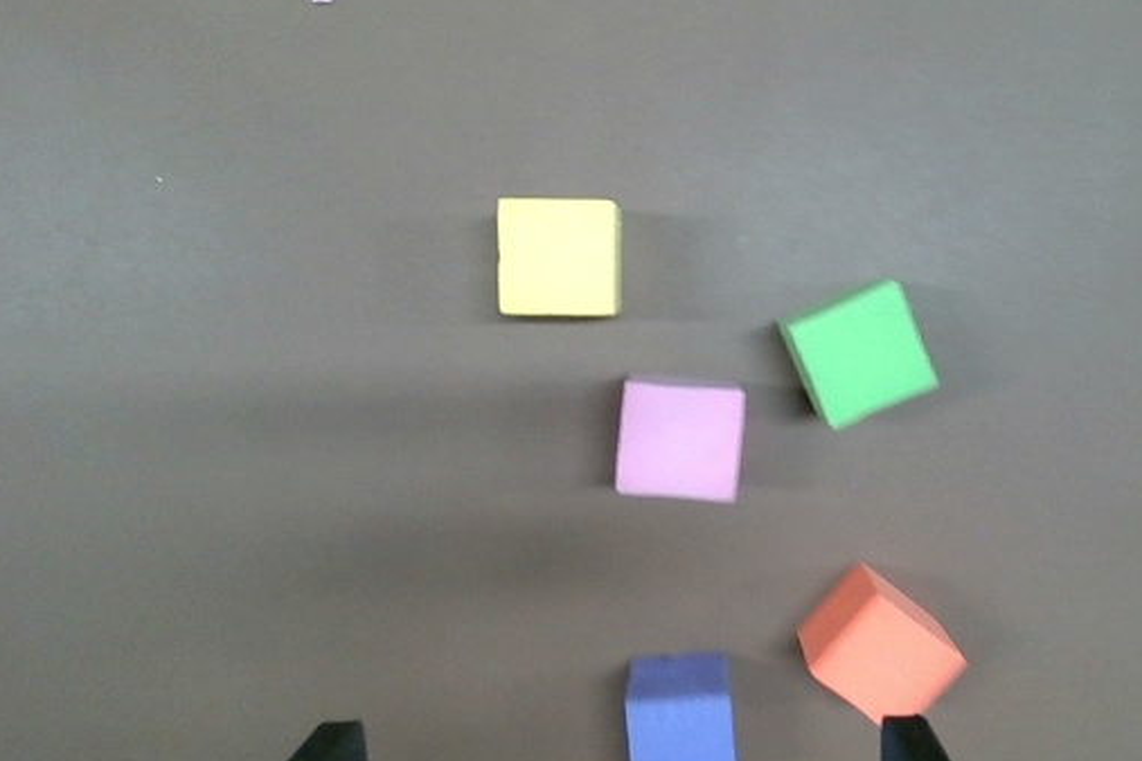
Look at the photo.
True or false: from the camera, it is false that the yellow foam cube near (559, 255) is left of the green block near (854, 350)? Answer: false
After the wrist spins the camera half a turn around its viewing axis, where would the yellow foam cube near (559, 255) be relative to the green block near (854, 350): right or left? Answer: right
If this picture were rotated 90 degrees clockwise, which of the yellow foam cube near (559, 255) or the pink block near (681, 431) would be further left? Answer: the pink block
